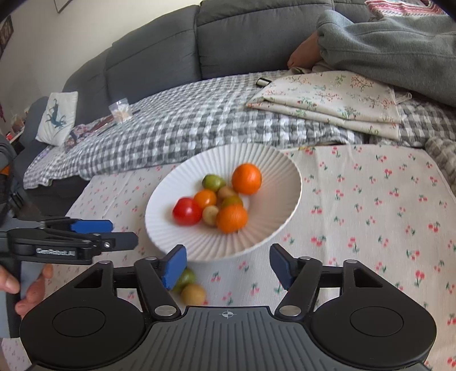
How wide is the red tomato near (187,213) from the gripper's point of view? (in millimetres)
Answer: 36 mm
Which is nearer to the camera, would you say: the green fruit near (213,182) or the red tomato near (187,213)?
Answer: the red tomato
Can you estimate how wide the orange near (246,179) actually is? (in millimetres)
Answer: 41 mm
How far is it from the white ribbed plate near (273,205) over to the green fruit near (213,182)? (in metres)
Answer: 0.098 m
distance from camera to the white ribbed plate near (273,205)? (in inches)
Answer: 10.1 in
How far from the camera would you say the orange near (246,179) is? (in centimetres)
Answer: 27.6 cm
